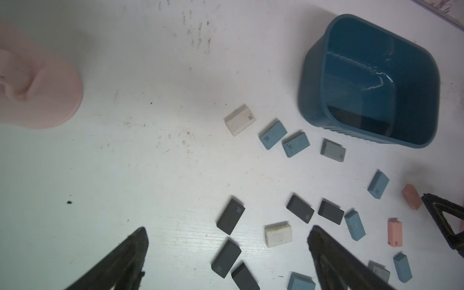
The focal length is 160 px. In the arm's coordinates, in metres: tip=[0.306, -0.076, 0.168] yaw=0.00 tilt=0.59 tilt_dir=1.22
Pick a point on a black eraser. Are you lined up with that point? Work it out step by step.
Black eraser: pixel (297, 206)
Spot straight below the gripper: (206, 187)
Error right in the picture ≈ 0.153 m
Error up in the picture ≈ -0.034 m
Picture right, in the arm's axes = (cos(yaw), sin(yaw)) = (cos(0.00), sin(0.00)) = (1.000, 0.000)
Picture up, in the arm's axes = (-sin(yaw), cos(yaw)) = (0.000, 1.000)
Move = error right × picture right + error up × picture up = 0.153 × (1.000, 0.000) + (-0.034) × (0.000, 1.000) = (0.153, -0.034) m
New position = tip + move = (0.306, -0.076) + (0.153, -0.034) = (0.459, -0.110) m
Distance to move = √(0.153² + (-0.034)²) = 0.157 m
Lined up (within 0.02 m)? 0.157 ≥ 0.02, so no
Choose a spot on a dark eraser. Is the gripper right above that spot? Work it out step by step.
Dark eraser: pixel (232, 213)
Spot straight below the gripper: (206, 187)
Error right in the picture ≈ 0.040 m
Error up in the picture ≈ -0.036 m
Picture right, in the arm's axes = (cos(yaw), sin(yaw)) = (cos(0.00), sin(0.00)) = (1.000, 0.000)
Picture up, in the arm's axes = (-sin(yaw), cos(yaw)) = (0.000, 1.000)
Move = error right × picture right + error up × picture up = 0.040 × (1.000, 0.000) + (-0.036) × (0.000, 1.000) = (0.040, -0.036) m
New position = tip + move = (0.306, -0.076) + (0.040, -0.036) = (0.346, -0.112) m
Distance to move = √(0.040² + (-0.036)²) = 0.054 m
Lined up (within 0.02 m)? 0.054 ≥ 0.02, so no
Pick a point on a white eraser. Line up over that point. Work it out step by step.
White eraser: pixel (278, 235)
Spot straight below the gripper: (206, 187)
Error right in the picture ≈ 0.116 m
Error up in the picture ≈ -0.075 m
Picture right, in the arm's axes = (cos(yaw), sin(yaw)) = (cos(0.00), sin(0.00)) = (1.000, 0.000)
Picture up, in the arm's axes = (-sin(yaw), cos(yaw)) = (0.000, 1.000)
Move = error right × picture right + error up × picture up = 0.116 × (1.000, 0.000) + (-0.075) × (0.000, 1.000) = (0.116, -0.075) m
New position = tip + move = (0.306, -0.076) + (0.116, -0.075) = (0.422, -0.151) m
Distance to move = √(0.116² + (-0.075)²) = 0.138 m
Lined up already (within 0.02 m)? 0.138 ≥ 0.02, so no
